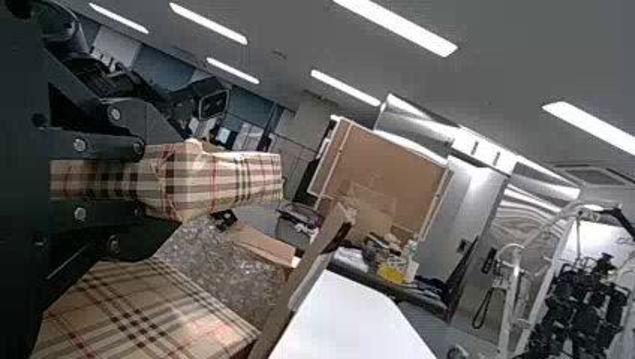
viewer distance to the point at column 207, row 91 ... 16.2 in
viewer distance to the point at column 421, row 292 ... 54.3 in
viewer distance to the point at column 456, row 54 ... 125.2 in
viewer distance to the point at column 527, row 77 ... 119.4 in
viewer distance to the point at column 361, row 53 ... 155.5 in
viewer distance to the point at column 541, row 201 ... 184.3 in
